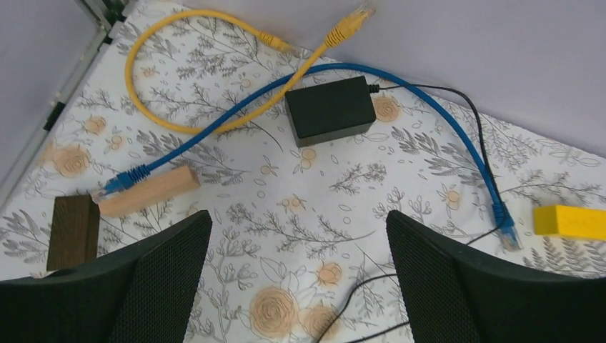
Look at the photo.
Looking at this photo, what's the depth of the yellow block seen at (572,222)?

Roughly 10.1 inches

In three-dimensional space, how far apart are the dark wooden block seen at (72,224) and the black adapter seen at (331,110)?

Roughly 9.2 inches

How far does the camera sit from the pale wooden block seen at (150,191)?

Roughly 9.8 inches

